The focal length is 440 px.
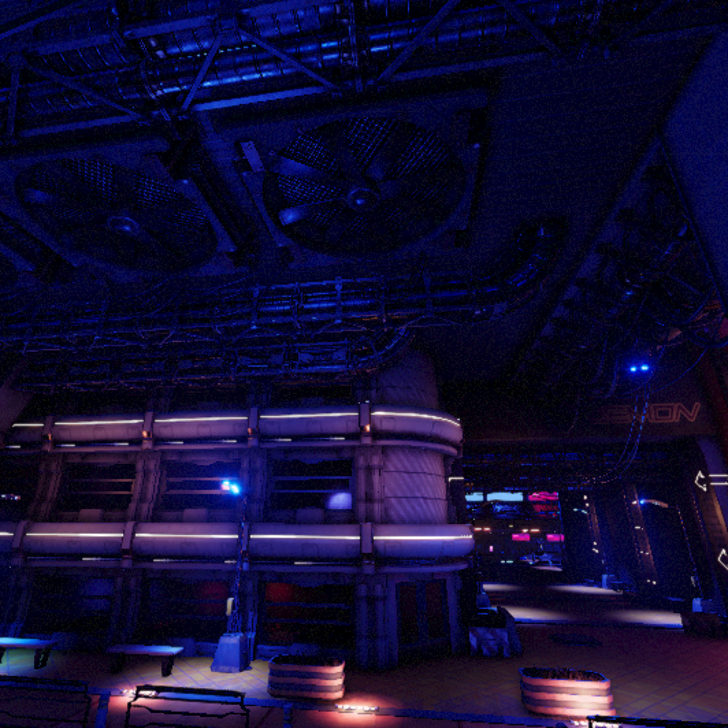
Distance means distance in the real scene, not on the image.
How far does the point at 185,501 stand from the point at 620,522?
113 feet

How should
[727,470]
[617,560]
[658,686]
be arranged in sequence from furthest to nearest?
[617,560]
[727,470]
[658,686]

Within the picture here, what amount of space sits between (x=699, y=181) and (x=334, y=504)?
51.4 ft

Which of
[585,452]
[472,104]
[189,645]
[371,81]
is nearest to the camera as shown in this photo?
[371,81]

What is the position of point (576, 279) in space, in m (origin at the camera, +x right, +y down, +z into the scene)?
(7.07, -2.86, 14.95)

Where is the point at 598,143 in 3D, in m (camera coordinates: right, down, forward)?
(5.32, -5.06, 10.03)

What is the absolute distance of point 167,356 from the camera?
17.6 metres

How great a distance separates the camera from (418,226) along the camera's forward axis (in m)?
11.6

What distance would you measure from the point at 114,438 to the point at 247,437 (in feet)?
20.7

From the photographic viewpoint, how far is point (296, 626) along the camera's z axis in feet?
56.6

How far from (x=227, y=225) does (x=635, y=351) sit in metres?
15.0

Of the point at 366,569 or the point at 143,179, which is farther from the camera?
the point at 366,569

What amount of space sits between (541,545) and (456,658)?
5826cm

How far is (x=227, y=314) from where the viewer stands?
11853mm

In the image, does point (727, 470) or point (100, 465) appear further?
point (727, 470)

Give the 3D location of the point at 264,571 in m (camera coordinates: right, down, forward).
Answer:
(-4.00, 8.19, 17.69)

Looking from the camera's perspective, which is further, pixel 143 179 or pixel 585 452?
pixel 585 452

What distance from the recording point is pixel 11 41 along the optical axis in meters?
4.91

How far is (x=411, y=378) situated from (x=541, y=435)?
33.4 ft

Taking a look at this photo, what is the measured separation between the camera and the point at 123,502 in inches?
770

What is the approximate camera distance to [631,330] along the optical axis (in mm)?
15851

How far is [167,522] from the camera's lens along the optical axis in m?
18.8

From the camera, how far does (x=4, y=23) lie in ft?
4.36
